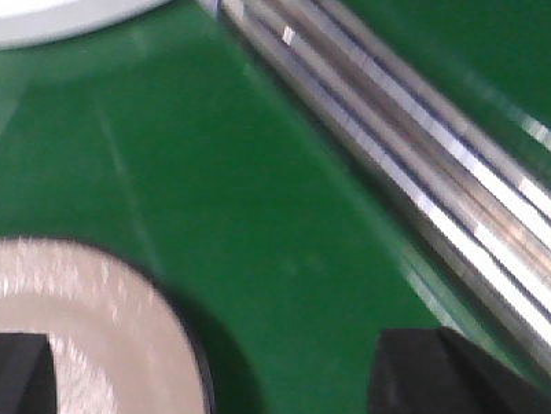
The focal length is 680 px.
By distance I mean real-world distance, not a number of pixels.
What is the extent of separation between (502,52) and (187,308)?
25.2cm

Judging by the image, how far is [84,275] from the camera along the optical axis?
1.133ft

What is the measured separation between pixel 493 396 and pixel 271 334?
269 millimetres

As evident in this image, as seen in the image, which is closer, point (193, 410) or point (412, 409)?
point (412, 409)

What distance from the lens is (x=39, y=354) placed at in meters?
0.103

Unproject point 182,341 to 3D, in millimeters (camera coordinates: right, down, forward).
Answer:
(-43, 63, 313)

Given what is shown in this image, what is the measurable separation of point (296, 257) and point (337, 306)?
0.119 ft

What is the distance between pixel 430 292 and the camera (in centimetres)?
36.3

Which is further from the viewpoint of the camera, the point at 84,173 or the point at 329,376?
the point at 84,173

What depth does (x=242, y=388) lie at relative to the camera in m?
0.347

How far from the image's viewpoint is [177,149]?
43.4cm

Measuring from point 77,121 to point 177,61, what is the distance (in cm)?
8.3

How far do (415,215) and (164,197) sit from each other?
0.149 metres

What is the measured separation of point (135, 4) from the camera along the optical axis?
0.502 meters

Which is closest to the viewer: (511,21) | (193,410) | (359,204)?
(193,410)

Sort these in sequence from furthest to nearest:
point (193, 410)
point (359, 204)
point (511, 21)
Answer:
1. point (511, 21)
2. point (359, 204)
3. point (193, 410)

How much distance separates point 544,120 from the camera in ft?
1.351

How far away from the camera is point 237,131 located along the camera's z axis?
43.6 cm

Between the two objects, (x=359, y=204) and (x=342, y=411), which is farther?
(x=359, y=204)

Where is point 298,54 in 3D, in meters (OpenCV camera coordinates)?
(0.016, -0.104, 0.469)

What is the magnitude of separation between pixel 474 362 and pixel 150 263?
11.97 inches

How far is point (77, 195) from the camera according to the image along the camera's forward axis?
424mm

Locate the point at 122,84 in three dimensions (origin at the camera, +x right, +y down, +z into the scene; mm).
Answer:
(-107, -86, 471)
